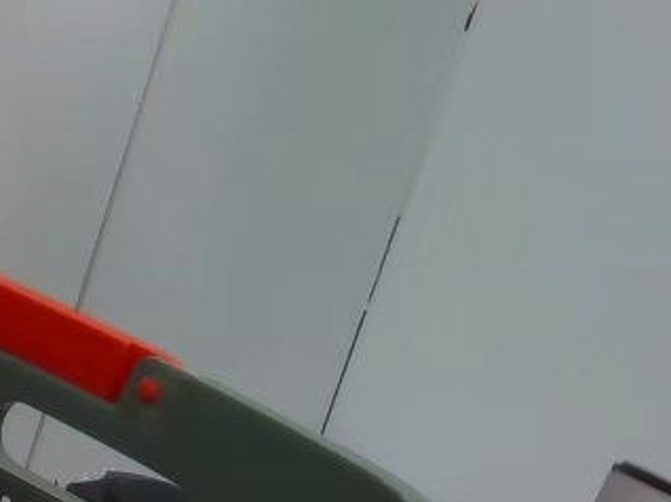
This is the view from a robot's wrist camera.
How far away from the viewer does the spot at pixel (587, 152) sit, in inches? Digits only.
35.6

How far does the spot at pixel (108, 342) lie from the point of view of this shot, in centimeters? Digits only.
45.3

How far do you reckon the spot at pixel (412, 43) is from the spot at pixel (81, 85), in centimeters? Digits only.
34.4

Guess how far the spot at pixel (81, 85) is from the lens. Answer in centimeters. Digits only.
58.7

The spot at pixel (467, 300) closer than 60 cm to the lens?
No

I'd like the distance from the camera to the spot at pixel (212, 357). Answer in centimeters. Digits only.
79.9

